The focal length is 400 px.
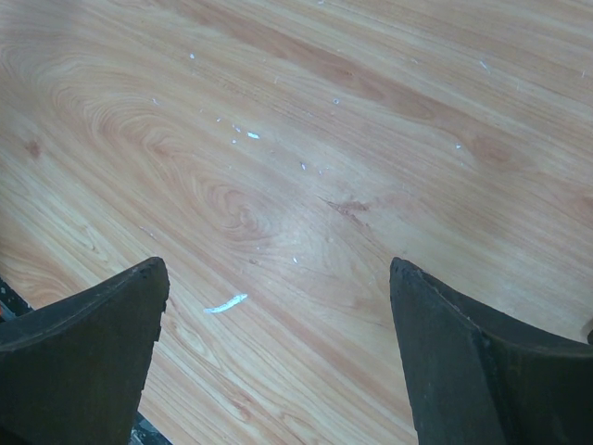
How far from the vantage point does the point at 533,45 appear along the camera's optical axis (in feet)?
0.609

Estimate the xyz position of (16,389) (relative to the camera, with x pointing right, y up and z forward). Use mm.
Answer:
(-49, -29, 68)

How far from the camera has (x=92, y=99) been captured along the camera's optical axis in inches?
11.35

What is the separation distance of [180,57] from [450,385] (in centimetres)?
24.9

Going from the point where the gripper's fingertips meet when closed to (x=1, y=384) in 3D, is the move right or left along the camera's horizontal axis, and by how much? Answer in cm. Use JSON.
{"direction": "left", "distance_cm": 4.1}

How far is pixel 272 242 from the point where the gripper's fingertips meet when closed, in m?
0.090

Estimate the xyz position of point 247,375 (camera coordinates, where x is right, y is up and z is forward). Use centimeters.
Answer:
(-3.0, -9.5, 24.8)

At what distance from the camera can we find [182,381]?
0.267 m

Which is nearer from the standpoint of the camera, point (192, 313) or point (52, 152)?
point (192, 313)

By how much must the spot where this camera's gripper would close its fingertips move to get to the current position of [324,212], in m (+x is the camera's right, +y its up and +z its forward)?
(0.024, 0.023, 0.077)

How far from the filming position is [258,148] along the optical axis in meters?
0.240

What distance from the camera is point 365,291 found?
21.9 cm

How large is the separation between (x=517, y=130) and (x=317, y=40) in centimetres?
11.6

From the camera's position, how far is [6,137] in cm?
32.5

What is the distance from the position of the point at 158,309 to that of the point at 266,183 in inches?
4.59

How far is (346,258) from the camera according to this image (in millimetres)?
222

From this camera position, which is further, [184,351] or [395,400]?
[184,351]

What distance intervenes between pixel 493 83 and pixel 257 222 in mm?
145

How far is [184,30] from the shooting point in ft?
0.840

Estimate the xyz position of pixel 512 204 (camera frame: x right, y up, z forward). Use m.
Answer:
(0.104, 0.009, 0.191)

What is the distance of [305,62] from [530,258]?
0.513 feet

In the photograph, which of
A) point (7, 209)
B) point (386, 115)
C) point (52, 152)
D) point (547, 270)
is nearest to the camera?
point (547, 270)

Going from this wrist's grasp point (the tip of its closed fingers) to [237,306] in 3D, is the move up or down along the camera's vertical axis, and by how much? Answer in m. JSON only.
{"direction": "down", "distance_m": 0.035}

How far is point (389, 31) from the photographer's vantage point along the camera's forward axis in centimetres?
20.9

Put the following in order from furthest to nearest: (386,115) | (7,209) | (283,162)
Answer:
1. (7,209)
2. (283,162)
3. (386,115)
